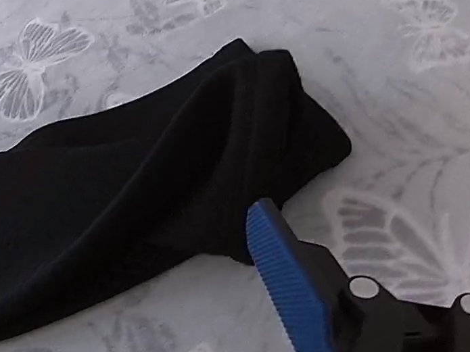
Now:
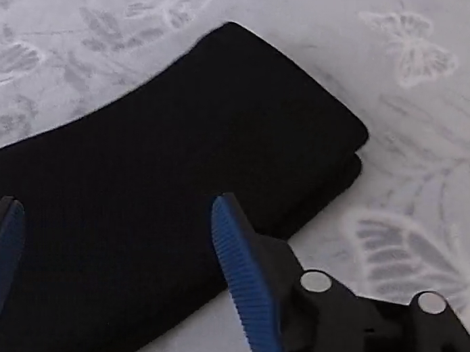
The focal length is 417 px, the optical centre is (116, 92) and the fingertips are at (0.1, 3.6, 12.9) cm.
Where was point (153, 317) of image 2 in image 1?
[138, 264]
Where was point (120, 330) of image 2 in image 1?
[109, 272]
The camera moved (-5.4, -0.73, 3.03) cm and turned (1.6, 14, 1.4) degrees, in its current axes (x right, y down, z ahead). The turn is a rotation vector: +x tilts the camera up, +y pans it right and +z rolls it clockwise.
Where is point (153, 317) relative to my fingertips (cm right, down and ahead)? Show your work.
Same point in image 1: (138, 264)
Lens distortion: large, but it mostly cancels out here
With the camera's turn undone = (138, 264) rotated by (-1.6, -14, -1.4) degrees = (39, 281)
Parallax in x = 39 − 153 = -114 px
Pixels from centre = 39 − 116 = -77 px
Depth = (focal length × move right − pixels from centre × move ahead) / parallax = (417 × (-5.4) − (-77) × 3.03) / (-114) = (-2251.8 − (-233.31)) / (-114) = -2018.49 / (-114) = 17.7 cm
Right of the camera ≈ 1.8 cm
Down from the camera ≈ 10.8 cm
From the fingertips = (right, down, depth) − fingertips = (1.8, 10.8, 17.7) − (0.1, 3.6, 12.9) = (1.7, 7.2, 4.8) cm
Is that point where the fingertips would close? no
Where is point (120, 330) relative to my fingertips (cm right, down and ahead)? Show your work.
Same point in image 1: (109, 272)
Lens distortion: large, but it mostly cancels out here
With the camera's turn undone = (109, 272) rotated by (-1.6, -14, -1.4) degrees = (9, 294)
Parallax in x = 9 − 120 = -111 px
Pixels from centre = 9 − 116 = -107 px
Depth = (focal length × move right − pixels from centre × move ahead) / parallax = (417 × (-5.4) − (-107) × 3.03) / (-111) = (-2251.8 − (-324.21)) / (-111) = -1927.59 / (-111) = 17.4 cm
Right of the camera ≈ 0.2 cm
Down from the camera ≈ 11.3 cm
From the fingertips = (right, down, depth) − fingertips = (0.2, 11.3, 17.4) − (0.1, 3.6, 12.9) = (0.1, 7.7, 4.5) cm
Is that point where the fingertips would close? no
